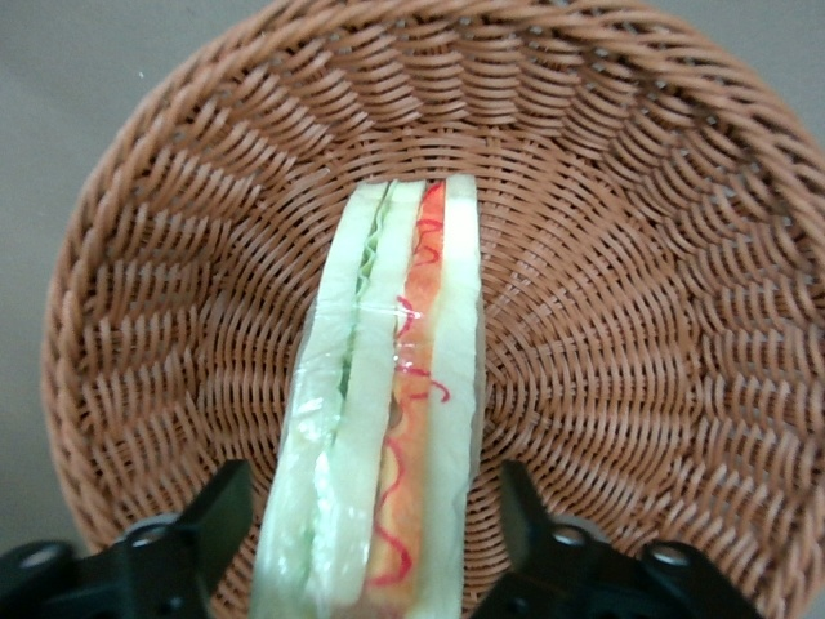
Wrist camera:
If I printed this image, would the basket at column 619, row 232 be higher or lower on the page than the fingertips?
Higher
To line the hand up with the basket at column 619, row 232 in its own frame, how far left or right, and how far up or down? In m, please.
Right by 0.096 meters, up by 0.079 meters
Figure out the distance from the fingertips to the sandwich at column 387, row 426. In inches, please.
About 1.6 inches
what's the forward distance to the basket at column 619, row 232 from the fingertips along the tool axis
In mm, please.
About 54 millimeters
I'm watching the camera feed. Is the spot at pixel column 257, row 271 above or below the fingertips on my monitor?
Above
